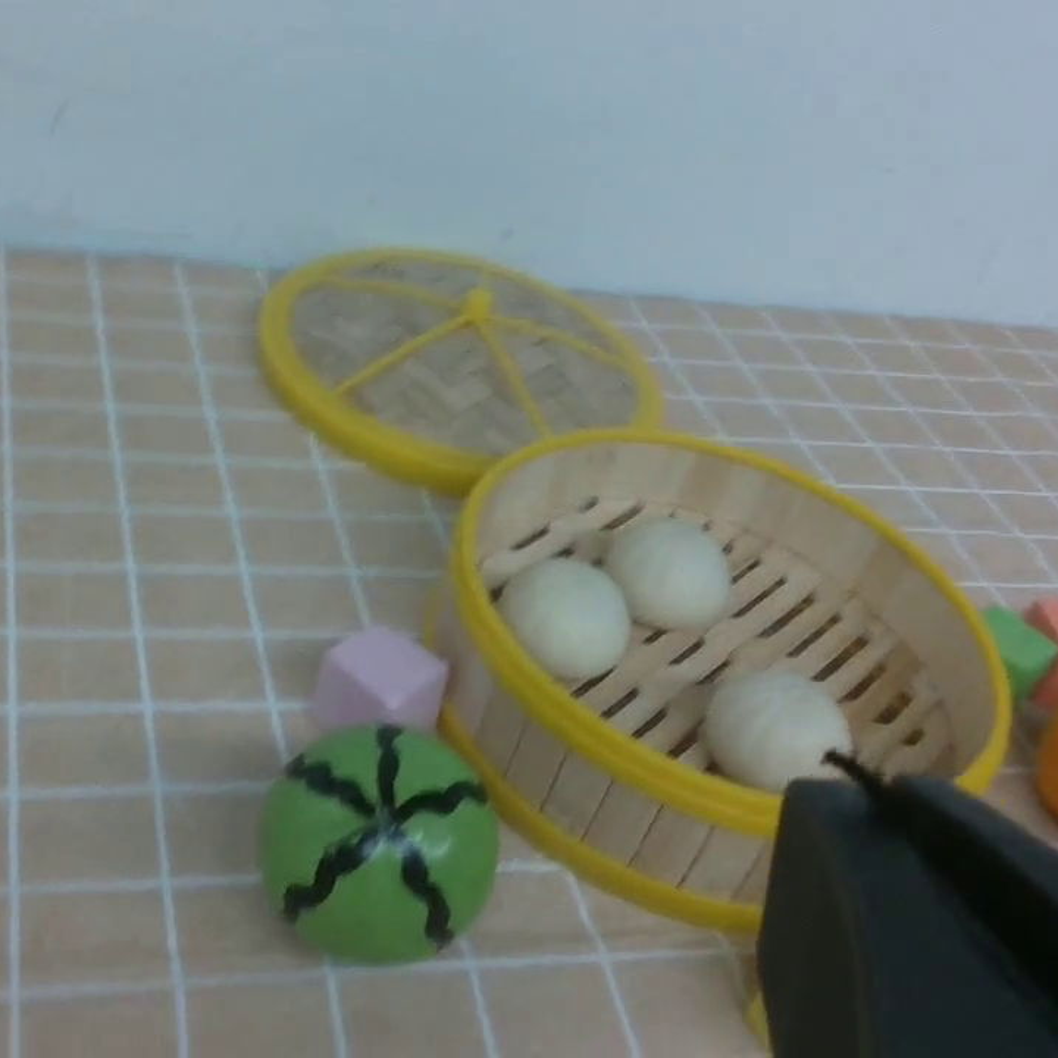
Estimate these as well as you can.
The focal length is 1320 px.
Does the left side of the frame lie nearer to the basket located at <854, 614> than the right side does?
no
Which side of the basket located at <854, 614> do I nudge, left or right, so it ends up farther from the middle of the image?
left
